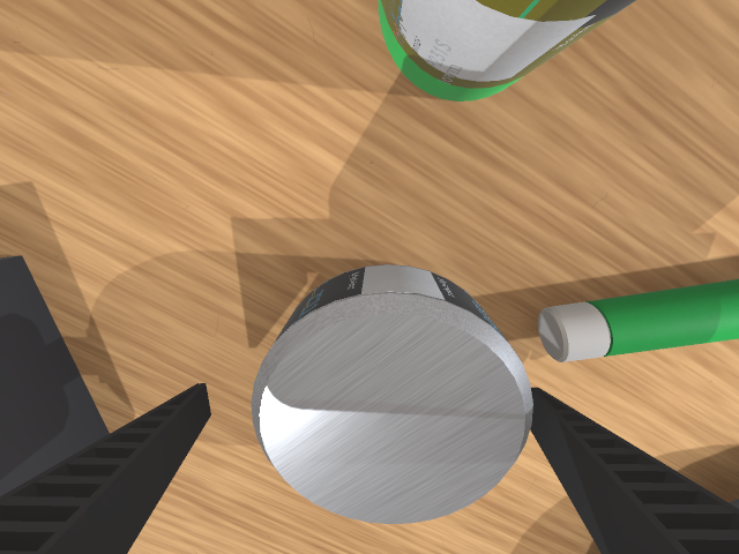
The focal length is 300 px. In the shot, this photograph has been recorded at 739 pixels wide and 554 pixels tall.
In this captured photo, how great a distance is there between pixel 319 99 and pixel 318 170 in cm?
2.0

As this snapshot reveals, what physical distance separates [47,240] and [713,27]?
0.221m

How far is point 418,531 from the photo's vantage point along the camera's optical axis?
153 millimetres

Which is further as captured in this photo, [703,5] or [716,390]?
[716,390]

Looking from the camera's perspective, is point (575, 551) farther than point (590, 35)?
Yes

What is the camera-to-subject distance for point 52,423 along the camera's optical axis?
11.6 cm

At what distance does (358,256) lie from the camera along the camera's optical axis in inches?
4.27

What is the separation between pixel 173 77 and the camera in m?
0.092

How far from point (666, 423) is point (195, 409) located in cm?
18.3

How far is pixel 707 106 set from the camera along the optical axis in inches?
3.56

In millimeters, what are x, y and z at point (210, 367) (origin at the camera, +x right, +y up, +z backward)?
(-65, -37, -125)

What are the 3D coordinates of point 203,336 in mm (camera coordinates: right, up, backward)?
(-66, -24, -121)

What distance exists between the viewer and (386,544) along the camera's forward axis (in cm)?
15.7

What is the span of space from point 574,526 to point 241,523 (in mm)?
165

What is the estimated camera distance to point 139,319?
11.9 cm

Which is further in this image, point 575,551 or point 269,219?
point 575,551

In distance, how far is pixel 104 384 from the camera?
0.130 m
